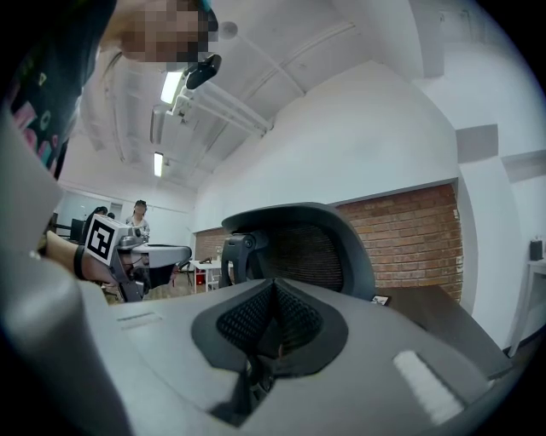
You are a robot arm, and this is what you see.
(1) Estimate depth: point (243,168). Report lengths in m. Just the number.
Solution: 2.154
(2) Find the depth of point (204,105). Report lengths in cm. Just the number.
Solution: 125.7
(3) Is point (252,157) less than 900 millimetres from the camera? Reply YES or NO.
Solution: NO.
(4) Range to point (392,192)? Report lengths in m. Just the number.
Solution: 0.727
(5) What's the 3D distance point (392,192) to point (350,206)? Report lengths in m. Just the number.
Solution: 0.343
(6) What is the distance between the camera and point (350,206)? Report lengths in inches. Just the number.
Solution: 38.6
